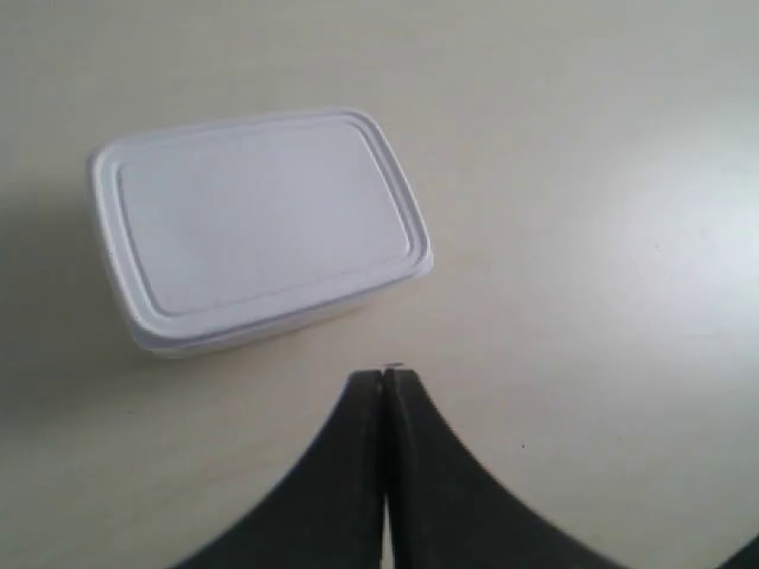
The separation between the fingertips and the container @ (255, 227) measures 23.9 centimetres.
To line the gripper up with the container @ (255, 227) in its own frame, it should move 7.3 centimetres left and 3.1 centimetres down.
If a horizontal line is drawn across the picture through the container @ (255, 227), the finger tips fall below it.
